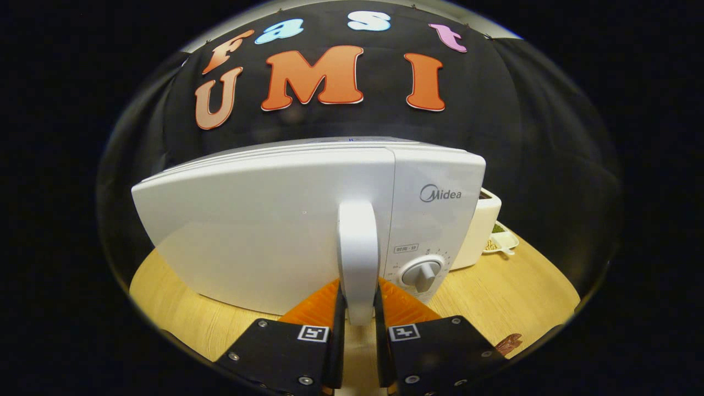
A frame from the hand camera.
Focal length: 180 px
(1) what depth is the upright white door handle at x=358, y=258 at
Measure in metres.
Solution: Looks like 0.091 metres.
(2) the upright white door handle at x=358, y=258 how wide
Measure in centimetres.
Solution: I'd say 2.1 centimetres.
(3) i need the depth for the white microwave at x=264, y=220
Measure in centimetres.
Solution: About 11.1 centimetres.
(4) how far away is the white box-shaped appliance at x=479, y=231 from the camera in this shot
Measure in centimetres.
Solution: 23.9 centimetres from the camera.
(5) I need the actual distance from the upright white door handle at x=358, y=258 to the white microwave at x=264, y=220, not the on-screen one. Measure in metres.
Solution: Close to 0.070 metres.
